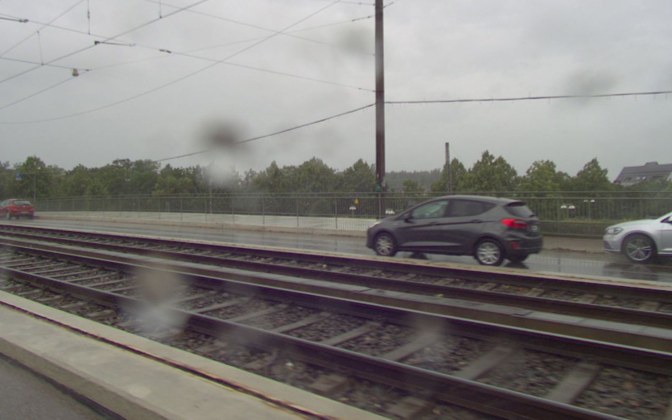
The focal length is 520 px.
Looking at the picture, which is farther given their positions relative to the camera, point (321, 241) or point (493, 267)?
point (321, 241)

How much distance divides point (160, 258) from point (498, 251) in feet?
22.7

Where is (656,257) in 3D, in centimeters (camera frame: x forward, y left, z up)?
(1212, -713, -102)

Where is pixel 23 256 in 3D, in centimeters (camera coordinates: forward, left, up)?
(1125, 688, -101)

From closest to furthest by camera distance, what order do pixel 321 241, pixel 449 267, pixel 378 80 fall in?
pixel 449 267 < pixel 321 241 < pixel 378 80

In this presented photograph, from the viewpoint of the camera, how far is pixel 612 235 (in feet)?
41.5

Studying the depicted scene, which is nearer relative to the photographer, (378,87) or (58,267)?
(58,267)

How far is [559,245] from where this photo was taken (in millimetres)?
9989

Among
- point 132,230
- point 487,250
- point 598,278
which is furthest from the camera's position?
point 132,230

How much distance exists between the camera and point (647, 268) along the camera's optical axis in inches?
479

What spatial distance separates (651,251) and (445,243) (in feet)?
15.6

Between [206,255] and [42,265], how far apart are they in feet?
11.0

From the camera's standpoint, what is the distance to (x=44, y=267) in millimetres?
10066

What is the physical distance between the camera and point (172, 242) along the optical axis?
14.7m

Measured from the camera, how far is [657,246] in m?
12.2

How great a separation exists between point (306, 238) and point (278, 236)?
1.60 meters

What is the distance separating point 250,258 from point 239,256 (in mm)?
521

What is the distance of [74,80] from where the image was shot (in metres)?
26.2

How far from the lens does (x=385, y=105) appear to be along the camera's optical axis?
24373mm

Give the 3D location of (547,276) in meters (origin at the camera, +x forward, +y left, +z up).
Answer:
(10.03, -3.92, -1.19)

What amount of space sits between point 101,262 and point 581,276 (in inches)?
345

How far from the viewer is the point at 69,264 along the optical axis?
994cm

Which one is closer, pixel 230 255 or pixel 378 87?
pixel 230 255
